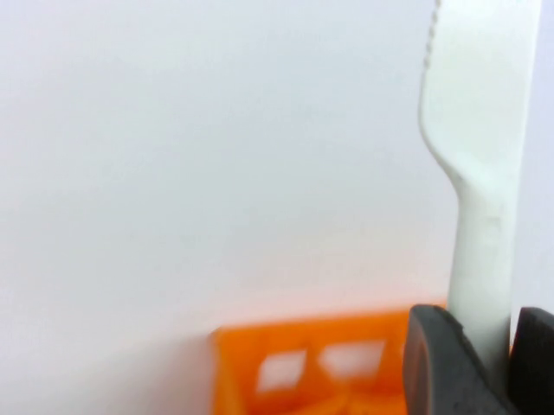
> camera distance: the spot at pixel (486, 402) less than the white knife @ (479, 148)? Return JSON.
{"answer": true}
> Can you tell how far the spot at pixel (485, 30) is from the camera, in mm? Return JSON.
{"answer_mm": 115}
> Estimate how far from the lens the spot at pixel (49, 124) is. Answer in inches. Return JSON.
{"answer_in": 13.0}
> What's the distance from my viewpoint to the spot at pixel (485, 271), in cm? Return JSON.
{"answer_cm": 11.9}
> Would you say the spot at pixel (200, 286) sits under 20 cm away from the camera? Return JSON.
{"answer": false}
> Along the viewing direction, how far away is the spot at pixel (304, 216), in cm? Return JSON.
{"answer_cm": 39.9}
